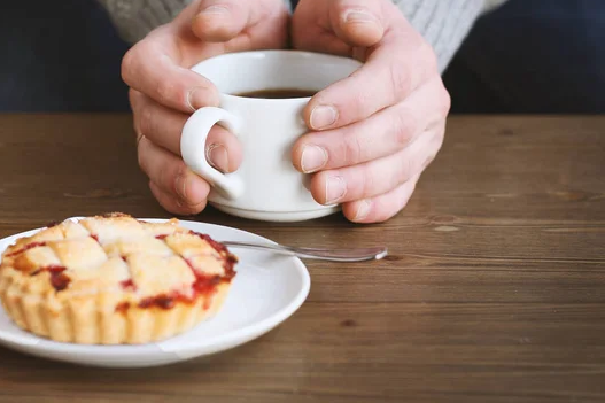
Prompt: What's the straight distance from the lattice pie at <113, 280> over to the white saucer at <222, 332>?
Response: About 5 cm.

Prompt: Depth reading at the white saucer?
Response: Roughly 51 cm.

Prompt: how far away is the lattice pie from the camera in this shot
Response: The depth is 49 cm.

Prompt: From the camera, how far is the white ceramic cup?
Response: Close to 61 cm.

